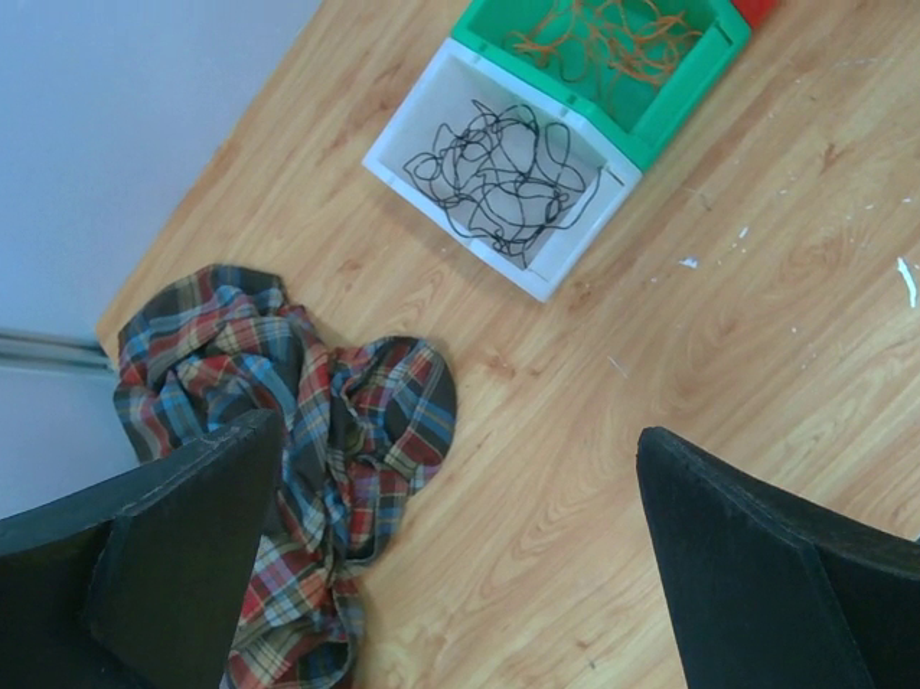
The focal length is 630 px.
Give me the side offset to the crumpled plaid cloth near (271, 361), measured from the fingertips. In meters, please.
left 0.171
how much further forward from fingertips to the crumpled plaid cloth near (271, 361)
In meters, please. Leave out the unit.
0.264
